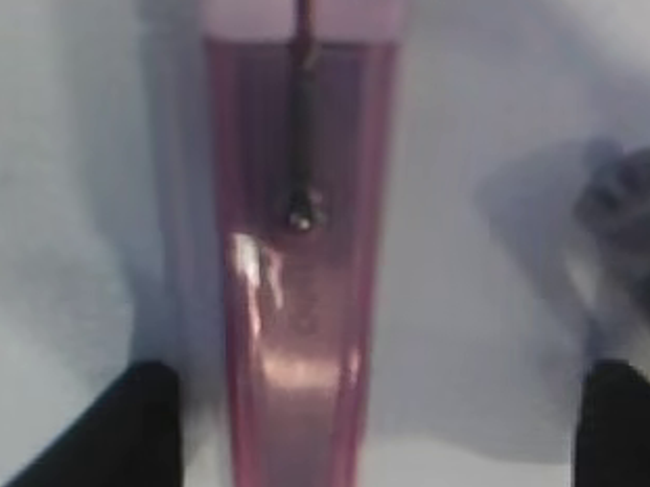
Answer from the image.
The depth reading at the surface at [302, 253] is 107 mm.
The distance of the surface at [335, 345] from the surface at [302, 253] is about 12 mm.
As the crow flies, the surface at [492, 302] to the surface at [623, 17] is 35 mm.
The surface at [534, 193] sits 111 mm from the camera.
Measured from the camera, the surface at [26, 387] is 120 mm away.
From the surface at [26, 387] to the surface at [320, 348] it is 35 mm.
